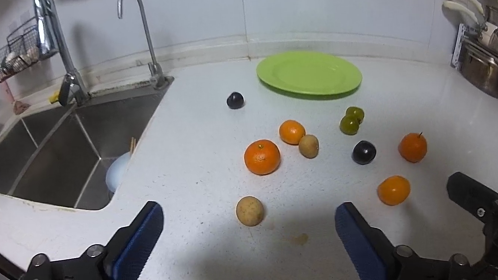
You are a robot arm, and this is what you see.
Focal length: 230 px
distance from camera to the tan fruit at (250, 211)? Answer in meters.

Approximately 0.204 m.

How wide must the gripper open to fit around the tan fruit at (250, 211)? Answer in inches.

Maybe 1.1 in.

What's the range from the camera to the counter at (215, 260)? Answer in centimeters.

That's 18.8 cm.

